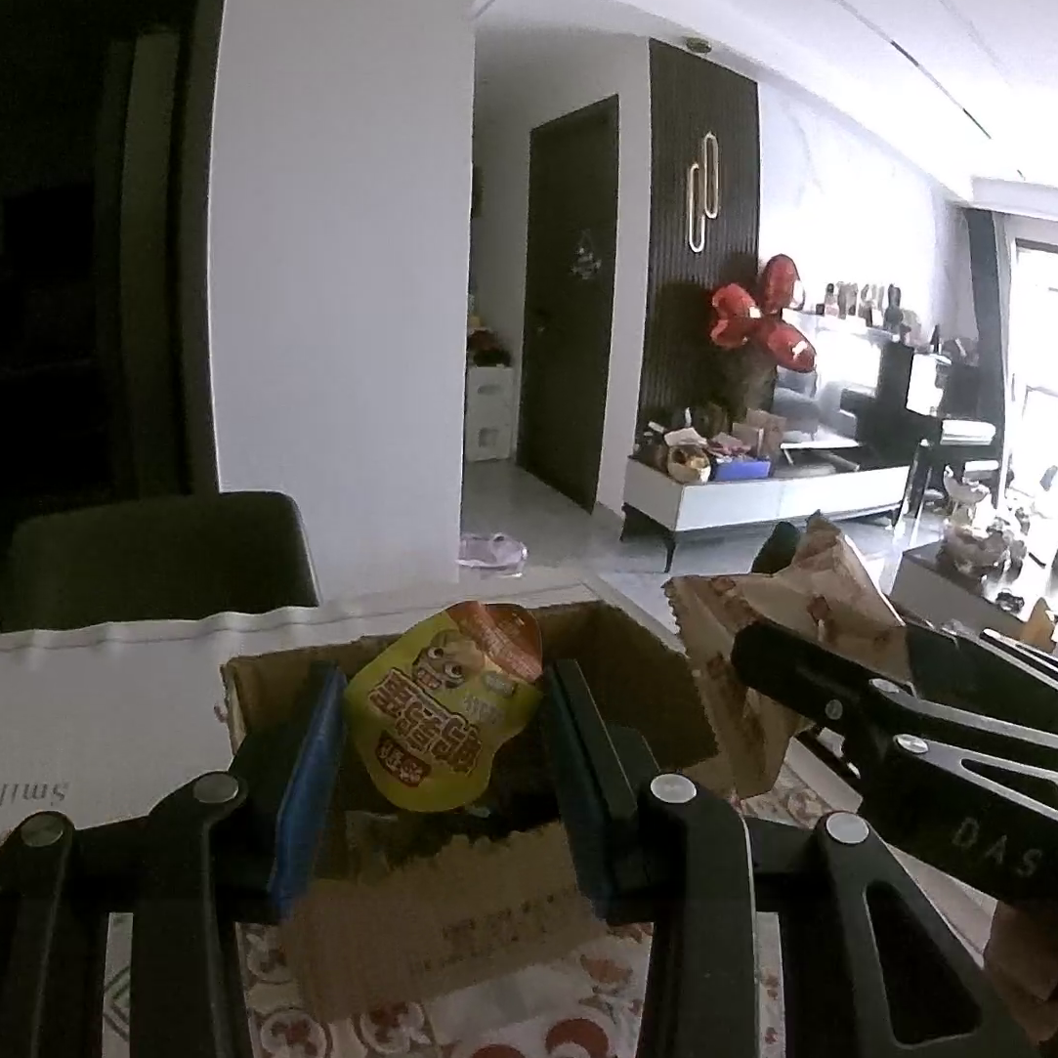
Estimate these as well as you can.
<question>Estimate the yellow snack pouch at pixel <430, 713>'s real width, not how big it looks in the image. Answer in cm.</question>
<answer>Best guess: 3.0 cm.</answer>
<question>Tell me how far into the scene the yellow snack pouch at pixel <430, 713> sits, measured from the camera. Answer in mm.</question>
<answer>110 mm, roughly.</answer>
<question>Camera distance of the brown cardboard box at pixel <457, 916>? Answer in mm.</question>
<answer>209 mm.</answer>
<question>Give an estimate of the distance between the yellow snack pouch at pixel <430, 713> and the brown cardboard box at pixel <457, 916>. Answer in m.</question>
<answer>Looks like 0.161 m.</answer>
